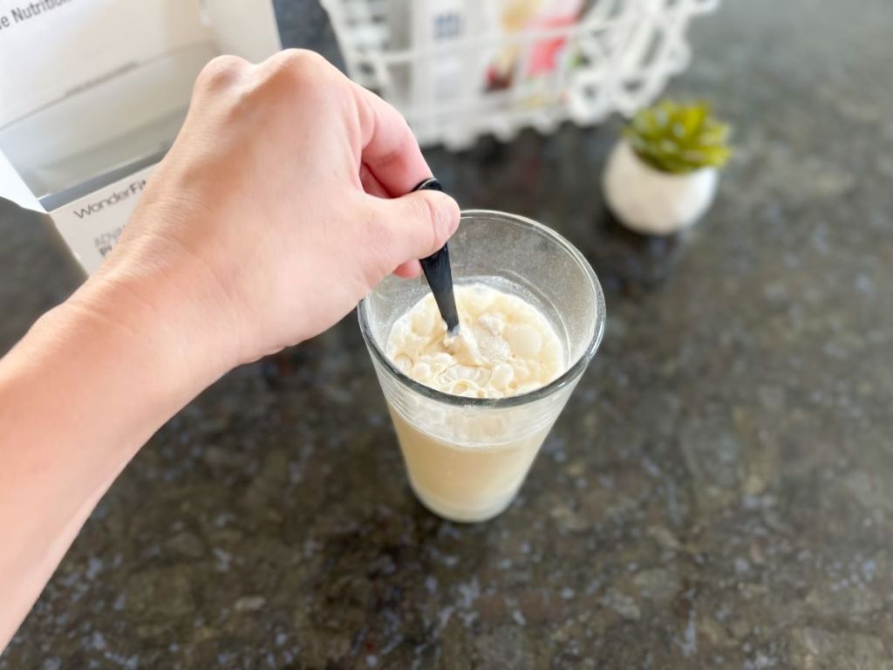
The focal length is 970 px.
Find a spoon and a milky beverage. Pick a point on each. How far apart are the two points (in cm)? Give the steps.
Spoon: at (439, 273), depth ≈ 36.2 cm
Milky beverage: at (473, 369), depth ≈ 38.3 cm
Offset across the image ≈ 3.9 cm
Depth offset = 38.3 - 36.2 = 2.1 cm
Total distance = sqrt(offset across the image^2 + depth offset^2) = sqrt(3.9^2 + 2.1^2) = 4.4 cm
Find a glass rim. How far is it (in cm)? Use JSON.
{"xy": [521, 397], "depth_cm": 33.5}
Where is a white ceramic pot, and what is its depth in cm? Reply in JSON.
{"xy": [655, 193], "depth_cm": 52.0}
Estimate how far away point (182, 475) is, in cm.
44.0
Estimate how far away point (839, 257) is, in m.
0.541
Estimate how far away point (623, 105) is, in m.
0.597
